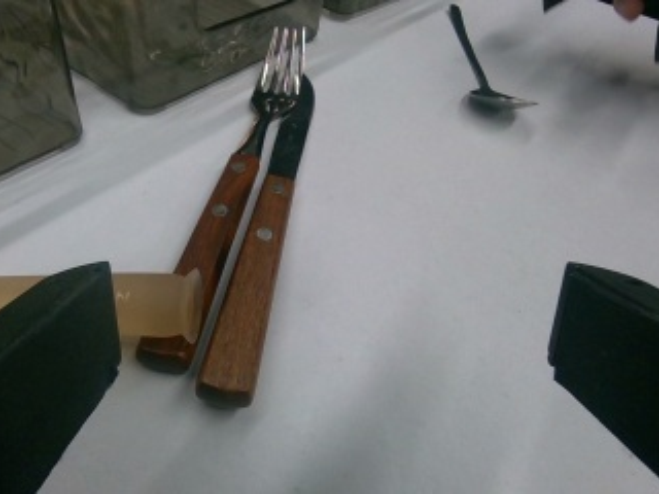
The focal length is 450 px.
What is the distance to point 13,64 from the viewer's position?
0.14m

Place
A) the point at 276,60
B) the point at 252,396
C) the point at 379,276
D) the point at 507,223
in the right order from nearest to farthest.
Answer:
the point at 252,396, the point at 379,276, the point at 507,223, the point at 276,60

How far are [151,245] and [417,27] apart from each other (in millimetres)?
282

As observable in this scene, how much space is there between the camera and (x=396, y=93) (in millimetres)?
275

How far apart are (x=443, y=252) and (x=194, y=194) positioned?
0.354ft

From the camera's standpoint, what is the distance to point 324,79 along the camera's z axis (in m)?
0.27

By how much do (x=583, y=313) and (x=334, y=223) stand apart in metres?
0.12

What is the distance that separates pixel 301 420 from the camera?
0.13 meters

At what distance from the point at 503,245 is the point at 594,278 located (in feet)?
0.42

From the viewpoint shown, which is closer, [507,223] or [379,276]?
[379,276]

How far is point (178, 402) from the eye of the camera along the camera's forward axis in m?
0.13

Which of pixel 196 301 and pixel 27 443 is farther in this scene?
pixel 196 301

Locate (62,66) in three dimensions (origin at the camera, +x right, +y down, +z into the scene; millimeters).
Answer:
(-102, -69, 162)

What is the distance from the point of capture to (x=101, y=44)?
0.19 meters

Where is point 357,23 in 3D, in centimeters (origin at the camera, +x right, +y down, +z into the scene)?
(2.0, -16.5, 33.1)

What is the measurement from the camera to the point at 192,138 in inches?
8.16

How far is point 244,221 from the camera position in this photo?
0.17 metres
